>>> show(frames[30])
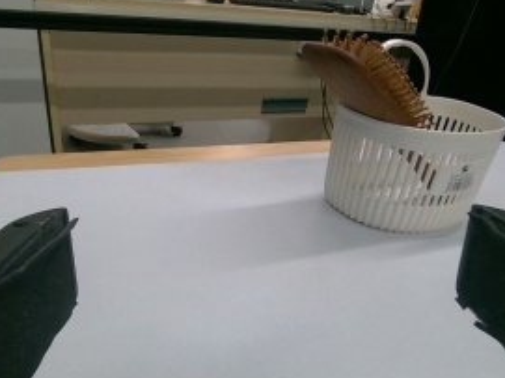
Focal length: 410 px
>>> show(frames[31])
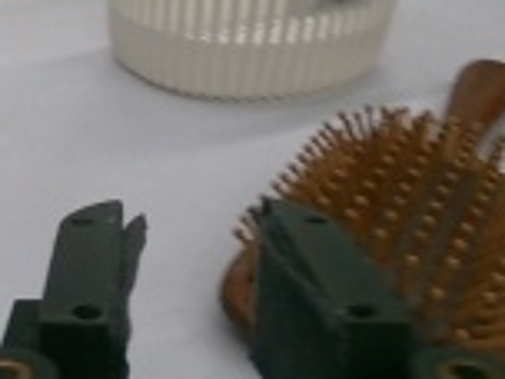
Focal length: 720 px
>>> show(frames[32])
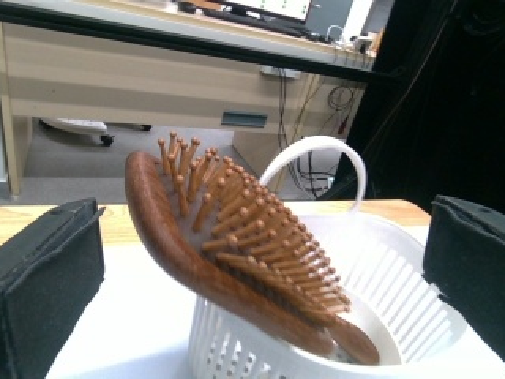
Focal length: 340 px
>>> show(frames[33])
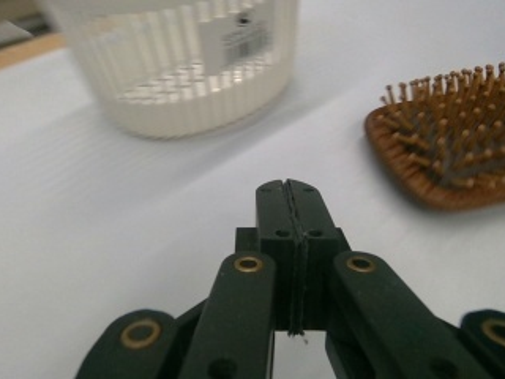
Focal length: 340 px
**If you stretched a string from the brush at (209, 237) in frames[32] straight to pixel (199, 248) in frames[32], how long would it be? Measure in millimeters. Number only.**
6

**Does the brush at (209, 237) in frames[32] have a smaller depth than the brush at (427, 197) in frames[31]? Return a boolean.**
True

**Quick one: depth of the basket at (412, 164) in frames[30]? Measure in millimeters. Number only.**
344

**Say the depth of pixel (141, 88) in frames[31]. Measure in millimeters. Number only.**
357

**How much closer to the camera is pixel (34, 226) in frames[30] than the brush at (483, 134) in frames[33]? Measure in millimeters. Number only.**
95

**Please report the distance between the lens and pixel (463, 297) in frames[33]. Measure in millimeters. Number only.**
146

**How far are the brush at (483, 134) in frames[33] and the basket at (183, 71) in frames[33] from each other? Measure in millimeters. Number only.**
157

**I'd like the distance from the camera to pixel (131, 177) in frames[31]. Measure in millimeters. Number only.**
286

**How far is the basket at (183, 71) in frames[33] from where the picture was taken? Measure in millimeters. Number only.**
182

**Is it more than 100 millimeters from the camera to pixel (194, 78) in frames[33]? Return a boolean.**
True

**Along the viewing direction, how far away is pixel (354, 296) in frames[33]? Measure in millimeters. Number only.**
61

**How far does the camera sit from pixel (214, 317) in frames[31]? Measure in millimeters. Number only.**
224

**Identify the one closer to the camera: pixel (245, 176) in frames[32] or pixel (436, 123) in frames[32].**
pixel (245, 176) in frames[32]

